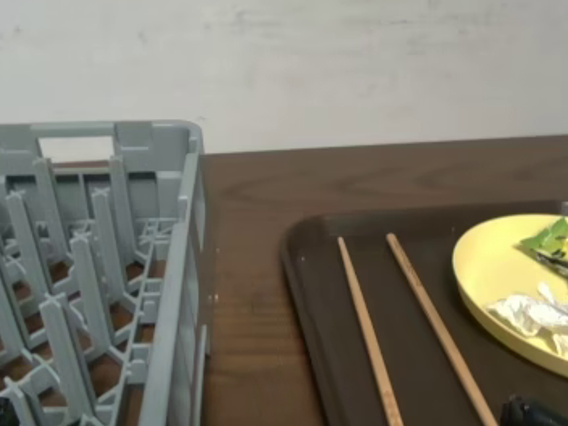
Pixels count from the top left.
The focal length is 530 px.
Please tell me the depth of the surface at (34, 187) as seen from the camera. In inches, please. 16.9 in
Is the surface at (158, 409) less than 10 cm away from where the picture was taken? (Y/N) N
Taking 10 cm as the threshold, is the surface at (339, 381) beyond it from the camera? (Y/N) Y
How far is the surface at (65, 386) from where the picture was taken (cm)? 25.4 cm
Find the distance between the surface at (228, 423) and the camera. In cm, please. 28.5 cm
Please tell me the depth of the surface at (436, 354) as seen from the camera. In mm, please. 331 mm
